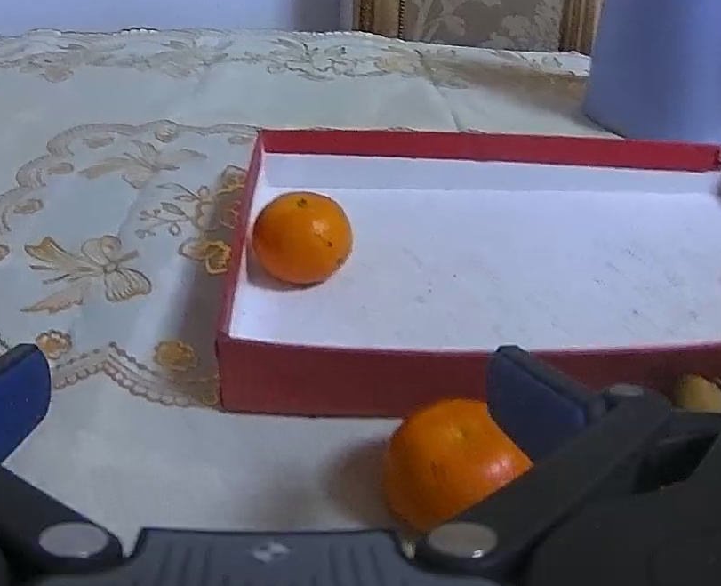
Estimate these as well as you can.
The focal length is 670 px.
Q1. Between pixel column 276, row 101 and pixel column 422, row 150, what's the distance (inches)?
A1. About 7.0 inches apart.

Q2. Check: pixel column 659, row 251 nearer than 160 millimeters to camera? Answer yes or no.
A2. No

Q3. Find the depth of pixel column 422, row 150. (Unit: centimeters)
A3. Roughly 37.7 centimeters from the viewpoint.

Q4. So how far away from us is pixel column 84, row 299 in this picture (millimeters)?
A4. Looks like 275 millimeters.

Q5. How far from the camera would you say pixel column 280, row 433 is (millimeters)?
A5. Looks like 226 millimeters.

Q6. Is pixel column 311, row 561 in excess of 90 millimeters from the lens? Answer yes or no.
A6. No

